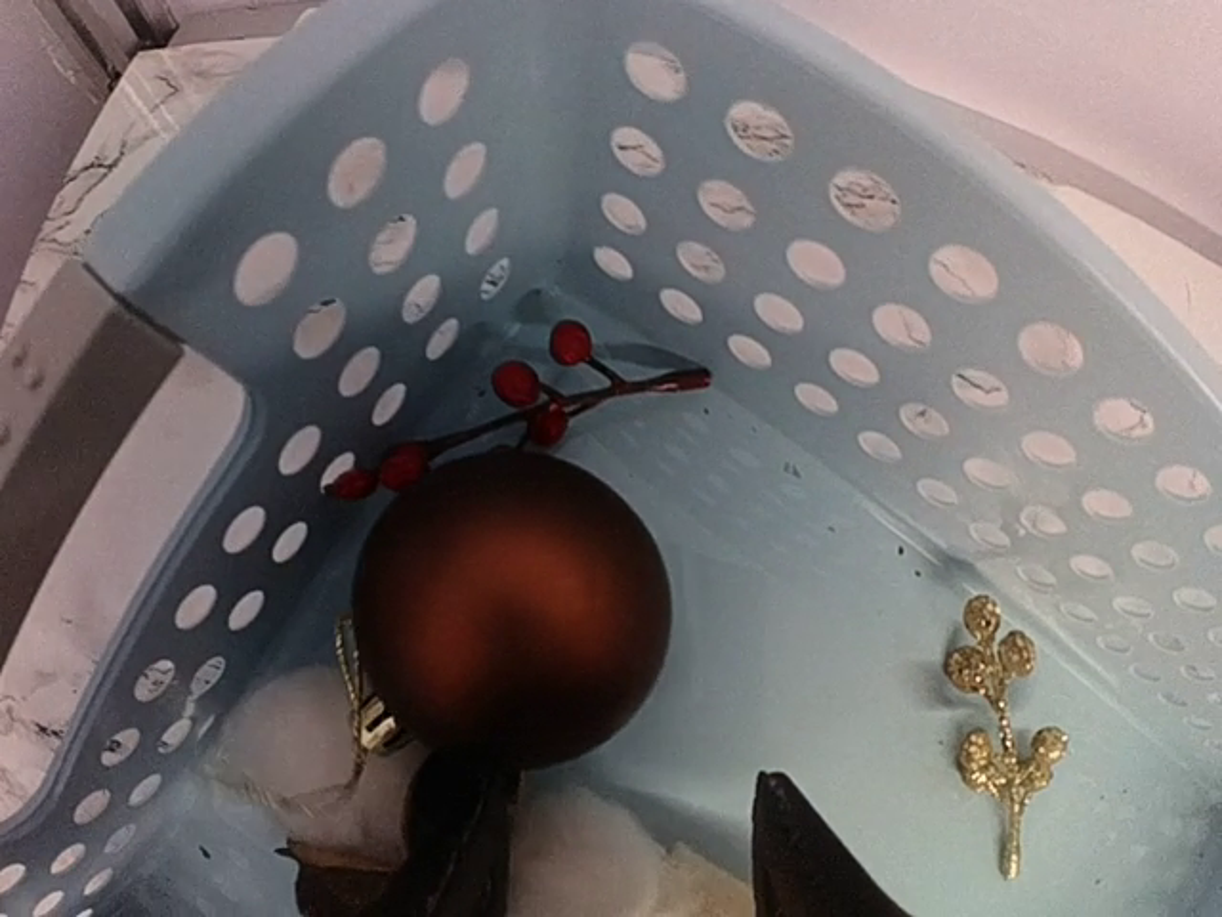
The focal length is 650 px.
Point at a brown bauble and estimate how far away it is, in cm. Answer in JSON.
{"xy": [512, 608], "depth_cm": 8.8}
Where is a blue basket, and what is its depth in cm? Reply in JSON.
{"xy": [917, 383], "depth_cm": 9.1}
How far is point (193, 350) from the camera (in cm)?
5.7
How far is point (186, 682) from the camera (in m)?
0.09
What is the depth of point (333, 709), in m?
0.11
